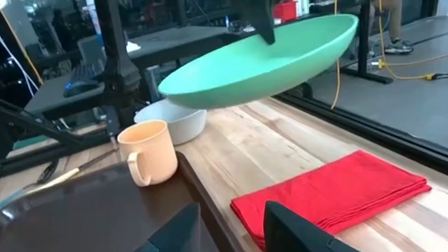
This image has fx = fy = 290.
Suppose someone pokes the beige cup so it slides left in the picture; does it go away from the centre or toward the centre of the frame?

away from the centre

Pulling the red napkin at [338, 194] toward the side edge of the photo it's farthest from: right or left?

left

